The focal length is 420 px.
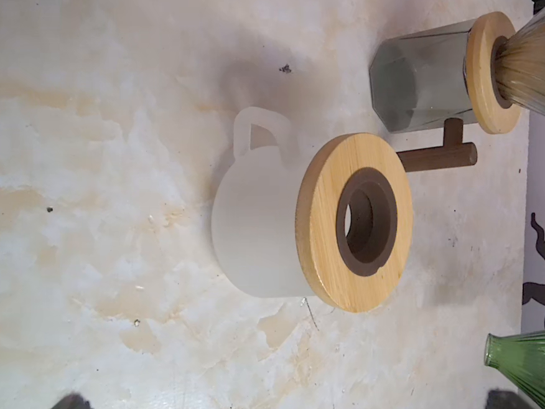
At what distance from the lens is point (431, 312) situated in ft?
1.628

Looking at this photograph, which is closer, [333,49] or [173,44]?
[173,44]

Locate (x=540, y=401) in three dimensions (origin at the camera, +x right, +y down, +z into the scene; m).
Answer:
(0.253, 0.171, 0.393)

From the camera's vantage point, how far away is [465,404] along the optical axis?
564mm

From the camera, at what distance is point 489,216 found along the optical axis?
0.602 meters

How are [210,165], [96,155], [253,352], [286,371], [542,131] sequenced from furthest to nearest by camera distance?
1. [542,131]
2. [286,371]
3. [253,352]
4. [210,165]
5. [96,155]

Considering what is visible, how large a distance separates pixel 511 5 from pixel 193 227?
0.644 meters

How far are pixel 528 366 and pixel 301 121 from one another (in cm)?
30.8

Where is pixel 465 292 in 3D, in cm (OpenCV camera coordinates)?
(26.0, 10.9, 55.7)

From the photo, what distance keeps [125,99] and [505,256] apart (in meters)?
0.614

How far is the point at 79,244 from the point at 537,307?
0.786 m

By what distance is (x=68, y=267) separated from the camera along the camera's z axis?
0.235 m

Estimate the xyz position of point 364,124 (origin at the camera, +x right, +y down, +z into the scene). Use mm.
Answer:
(91, -74, 404)

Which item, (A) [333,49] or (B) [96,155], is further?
(A) [333,49]

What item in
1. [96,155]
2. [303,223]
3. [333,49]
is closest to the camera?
[303,223]

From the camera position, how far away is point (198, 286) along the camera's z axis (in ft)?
0.948

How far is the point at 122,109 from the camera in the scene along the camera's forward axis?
0.250 meters

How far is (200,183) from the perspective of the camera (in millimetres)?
287

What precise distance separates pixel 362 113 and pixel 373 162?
16.3 centimetres

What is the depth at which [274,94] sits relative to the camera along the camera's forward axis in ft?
1.072

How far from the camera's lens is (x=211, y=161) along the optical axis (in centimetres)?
29.2

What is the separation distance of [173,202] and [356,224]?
12.0 cm

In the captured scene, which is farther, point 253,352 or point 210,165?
point 253,352
